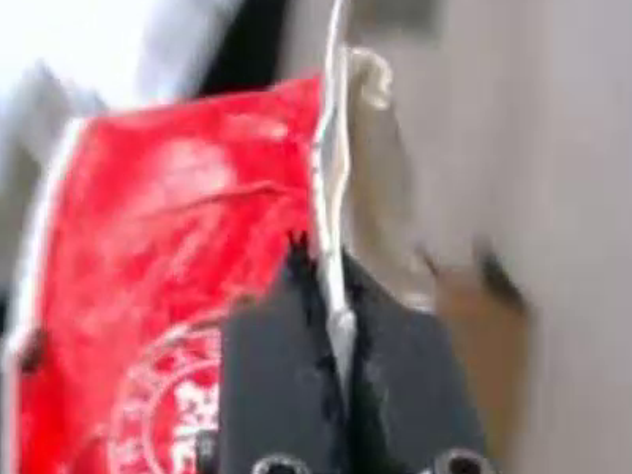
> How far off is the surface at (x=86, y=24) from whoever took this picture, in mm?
1164
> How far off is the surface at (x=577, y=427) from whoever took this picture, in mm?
997
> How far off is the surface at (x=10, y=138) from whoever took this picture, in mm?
806
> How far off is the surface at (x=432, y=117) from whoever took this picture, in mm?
1181
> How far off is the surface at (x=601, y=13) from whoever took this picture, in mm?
1025
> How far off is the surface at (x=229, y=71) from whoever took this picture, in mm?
1325
